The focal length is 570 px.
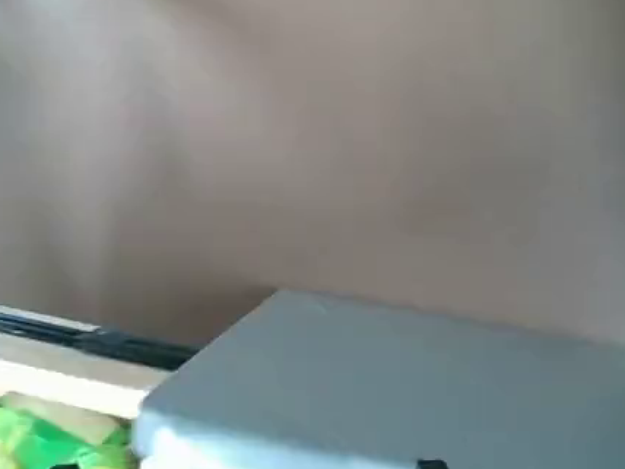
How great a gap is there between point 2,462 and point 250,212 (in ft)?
0.970

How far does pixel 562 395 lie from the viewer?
0.309 meters

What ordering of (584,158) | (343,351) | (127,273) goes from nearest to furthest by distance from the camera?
(343,351), (584,158), (127,273)

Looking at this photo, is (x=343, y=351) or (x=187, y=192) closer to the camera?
(x=343, y=351)

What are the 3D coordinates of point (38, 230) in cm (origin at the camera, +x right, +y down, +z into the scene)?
(-27.2, -0.4, 54.8)

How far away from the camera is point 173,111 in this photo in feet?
1.755

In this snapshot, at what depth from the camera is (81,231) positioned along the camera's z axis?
544 mm

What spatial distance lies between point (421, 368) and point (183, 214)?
30.2 centimetres

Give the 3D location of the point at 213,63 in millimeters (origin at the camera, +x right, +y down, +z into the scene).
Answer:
(-92, -158, 531)

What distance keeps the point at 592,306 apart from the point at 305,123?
0.989ft

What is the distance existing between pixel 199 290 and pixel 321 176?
6.21 inches

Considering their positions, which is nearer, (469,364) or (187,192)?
(469,364)

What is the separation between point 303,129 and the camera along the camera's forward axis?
52.5 cm

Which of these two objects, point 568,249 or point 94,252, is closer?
point 568,249

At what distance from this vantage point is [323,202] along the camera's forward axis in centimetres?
52.4

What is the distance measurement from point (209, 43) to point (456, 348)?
1.154 feet

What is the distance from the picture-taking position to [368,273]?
520 millimetres

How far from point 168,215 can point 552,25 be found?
14.98 inches

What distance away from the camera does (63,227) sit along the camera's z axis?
1.789 feet

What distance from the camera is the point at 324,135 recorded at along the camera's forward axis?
1.716ft

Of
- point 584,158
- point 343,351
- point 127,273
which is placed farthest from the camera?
point 127,273

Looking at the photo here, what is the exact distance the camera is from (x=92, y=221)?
543 millimetres

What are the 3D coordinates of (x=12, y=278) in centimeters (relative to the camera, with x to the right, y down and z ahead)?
(-30.2, 4.4, 55.0)
